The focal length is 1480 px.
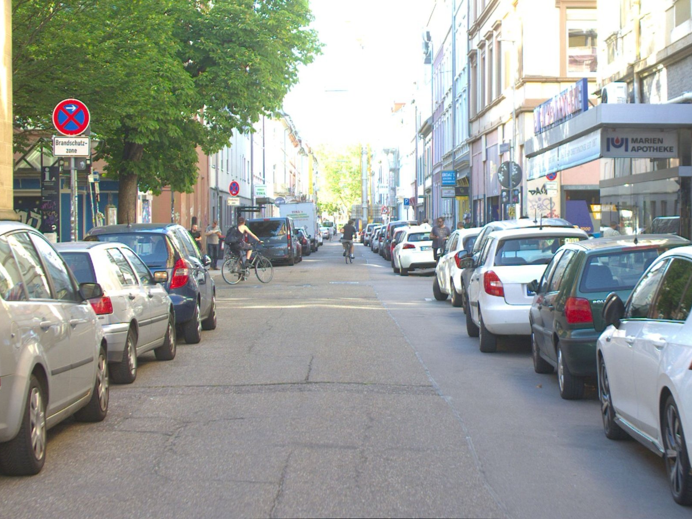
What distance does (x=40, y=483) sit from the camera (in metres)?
8.92

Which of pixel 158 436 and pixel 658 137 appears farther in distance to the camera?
pixel 658 137

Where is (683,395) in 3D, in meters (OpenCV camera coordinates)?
(1.92, 0.77, 8.41)

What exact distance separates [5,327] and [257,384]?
5811 mm

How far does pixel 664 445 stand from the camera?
908 centimetres

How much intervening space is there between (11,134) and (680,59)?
1213 cm

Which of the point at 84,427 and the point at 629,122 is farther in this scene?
the point at 629,122

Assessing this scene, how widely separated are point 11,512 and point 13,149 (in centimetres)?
2013

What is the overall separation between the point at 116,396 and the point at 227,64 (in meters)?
29.1

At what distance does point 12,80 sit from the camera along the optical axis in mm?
27330

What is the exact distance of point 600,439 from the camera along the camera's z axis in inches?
430

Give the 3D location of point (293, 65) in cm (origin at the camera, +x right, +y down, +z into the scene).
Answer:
(-151, -558, 4288)

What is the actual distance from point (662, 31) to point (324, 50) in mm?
18698

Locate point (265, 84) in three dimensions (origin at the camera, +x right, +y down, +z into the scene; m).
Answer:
(-2.20, -4.77, 40.55)

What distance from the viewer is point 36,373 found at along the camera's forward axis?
349 inches

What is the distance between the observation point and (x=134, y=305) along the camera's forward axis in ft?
47.8

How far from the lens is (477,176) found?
67.8 metres

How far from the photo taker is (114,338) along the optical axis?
39.0 ft

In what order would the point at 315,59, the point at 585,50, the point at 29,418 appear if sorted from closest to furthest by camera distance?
the point at 29,418 < the point at 315,59 < the point at 585,50

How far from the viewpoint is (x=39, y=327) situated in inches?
359

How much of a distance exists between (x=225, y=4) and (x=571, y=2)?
10853 mm

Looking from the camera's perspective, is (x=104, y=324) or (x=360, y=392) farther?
(x=360, y=392)

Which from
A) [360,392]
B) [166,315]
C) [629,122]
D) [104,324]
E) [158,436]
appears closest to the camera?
[158,436]
